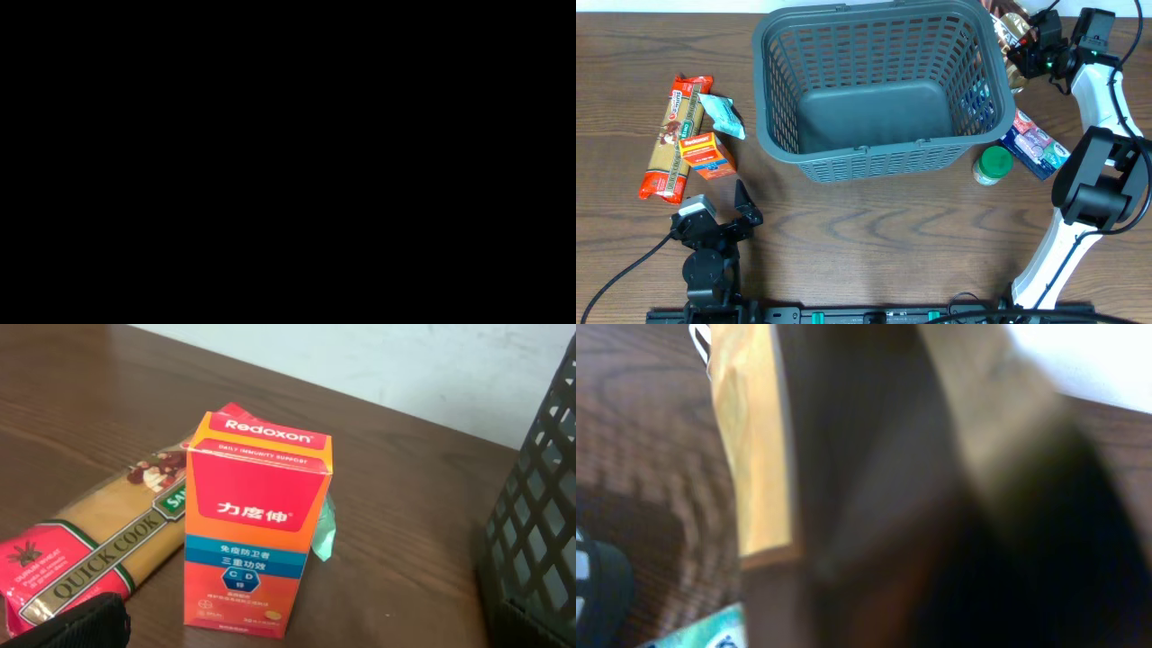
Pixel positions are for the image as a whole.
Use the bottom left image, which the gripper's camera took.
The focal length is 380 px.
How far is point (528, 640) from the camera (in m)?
0.080
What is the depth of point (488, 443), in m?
0.585
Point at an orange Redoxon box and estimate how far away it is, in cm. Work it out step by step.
Pixel: (258, 523)
Edges: (185, 515), (314, 535)
Apparent size = sqrt((314 - 185)**2 + (535 - 515)**2) = 131 px
Actual size ~ 6.7 cm
Depth = focal length * actual size / apparent size = 380 * 6.7 / 131 = 19.4 cm
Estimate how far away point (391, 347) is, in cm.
56.8
